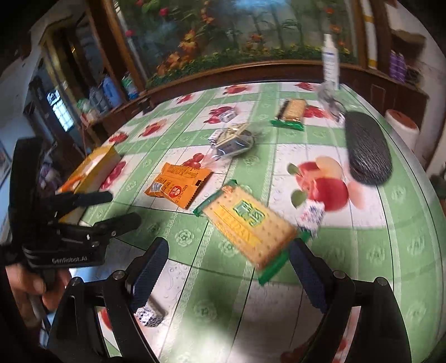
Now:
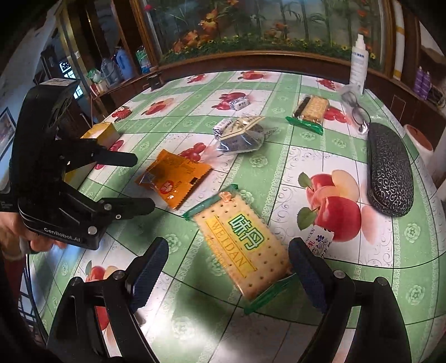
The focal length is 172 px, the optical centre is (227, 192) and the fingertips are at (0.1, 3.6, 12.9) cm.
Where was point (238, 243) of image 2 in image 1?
[244, 222]
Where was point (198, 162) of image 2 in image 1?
[199, 168]
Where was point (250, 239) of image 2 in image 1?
[253, 218]
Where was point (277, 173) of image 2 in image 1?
[268, 167]
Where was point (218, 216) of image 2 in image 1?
[224, 205]
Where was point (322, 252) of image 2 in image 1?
[317, 219]
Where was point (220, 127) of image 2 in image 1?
[214, 137]
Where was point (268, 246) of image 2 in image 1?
[269, 221]
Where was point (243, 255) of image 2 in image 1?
[249, 231]
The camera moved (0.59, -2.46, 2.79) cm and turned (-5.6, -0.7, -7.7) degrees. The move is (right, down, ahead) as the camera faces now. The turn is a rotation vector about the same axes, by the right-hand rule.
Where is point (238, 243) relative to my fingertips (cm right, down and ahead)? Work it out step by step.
In image 1: (244, 222)
Lens distortion: small
Corrected for the turn = (244, 222) rotated by (5.6, 0.7, 7.7) degrees = (243, 207)
Shift in y = 207 - 243 = -36 px
Pixels from centre = 207 - 192 = 15 px
Depth = (focal length × move down - pixels from centre × move ahead) / shift = (172 × (-2.46) - 15 × 2.79) / (-36) = (-423.12 - 41.85) / (-36) = -464.97 / (-36) = 12.9 cm
Right of the camera = (x - centre x) × depth / focal length = (238 - 227) × 12.9 / 172 = 0.8 cm
Down from the camera = (y - centre y) × depth / focal length = (243 - 192) × 12.9 / 172 = 3.8 cm
From the fingertips = (right, down, depth) - fingertips = (0.8, 3.8, 12.9) - (0.1, 3.6, 12.9) = (0.7, 0.2, 0.0) cm
Is that point where the fingertips would close? yes
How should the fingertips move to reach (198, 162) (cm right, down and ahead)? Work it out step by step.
In image 1: (199, 168)
Lens distortion: small
Corrected for the turn = (199, 168) rotated by (5.6, 0.7, 7.7) degrees = (205, 147)
Shift in y = 147 - 162 = -15 px
Pixels from centre = 147 - 192 = -45 px
Depth = (focal length × move down - pixels from centre × move ahead) / shift = (172 × (-2.46) - (-45) × 2.79) / (-15) = (-423.12 - (-125.55)) / (-15) = -297.57 / (-15) = 19.8 cm
Right of the camera = (x - centre x) × depth / focal length = (198 - 227) × 19.8 / 172 = -3.3 cm
Down from the camera = (y - centre y) × depth / focal length = (162 - 192) × 19.8 / 172 = -3.5 cm
From the fingertips = (right, down, depth) - fingertips = (-3.3, -3.5, 19.8) - (0.1, 3.6, 12.9) = (-3.4, -7.1, 6.9) cm
Is that point where the fingertips would close? no
